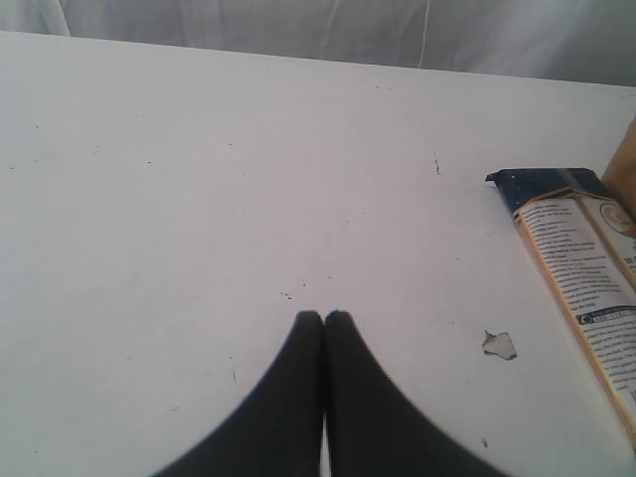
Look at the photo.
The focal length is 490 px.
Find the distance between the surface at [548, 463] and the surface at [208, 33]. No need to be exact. About 0.70 meters, straight-line.
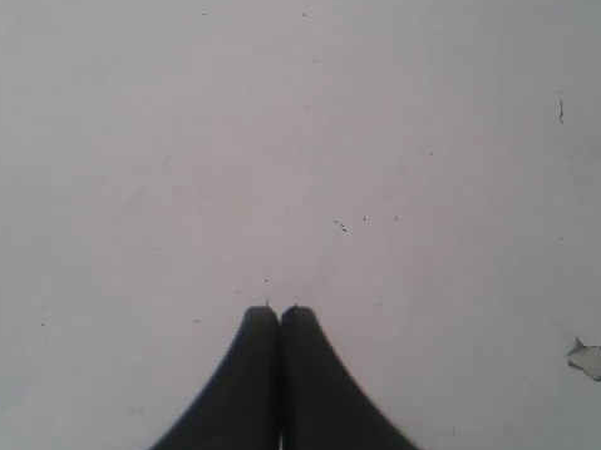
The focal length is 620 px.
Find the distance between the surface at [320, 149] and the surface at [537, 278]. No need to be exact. About 0.14 meters, straight-line.
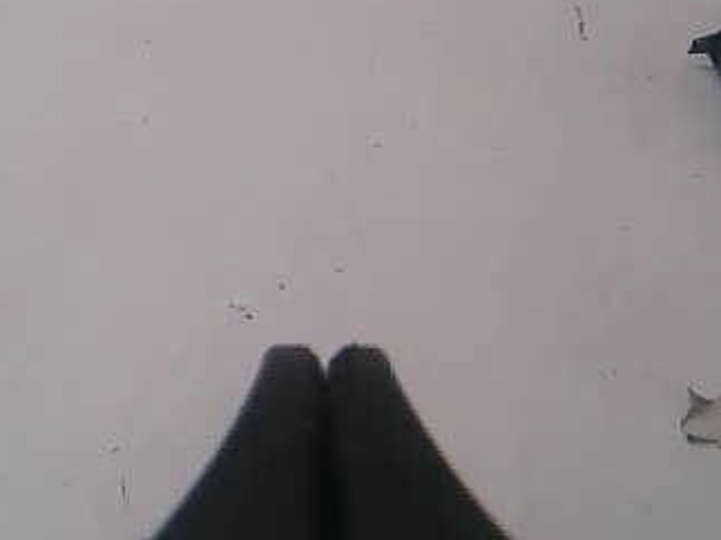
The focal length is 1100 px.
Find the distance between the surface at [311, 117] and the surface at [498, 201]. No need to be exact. About 0.08 meters, straight-line.
